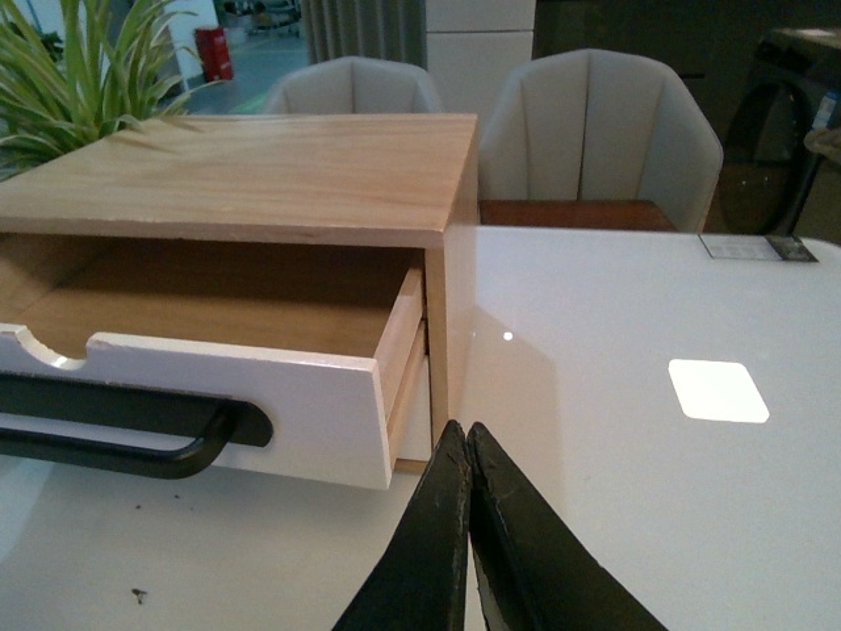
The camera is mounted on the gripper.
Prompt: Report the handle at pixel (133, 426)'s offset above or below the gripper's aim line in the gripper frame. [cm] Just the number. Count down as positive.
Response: 10.2

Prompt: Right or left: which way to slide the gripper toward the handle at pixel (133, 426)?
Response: left

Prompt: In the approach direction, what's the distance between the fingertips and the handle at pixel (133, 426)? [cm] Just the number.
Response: 11.8

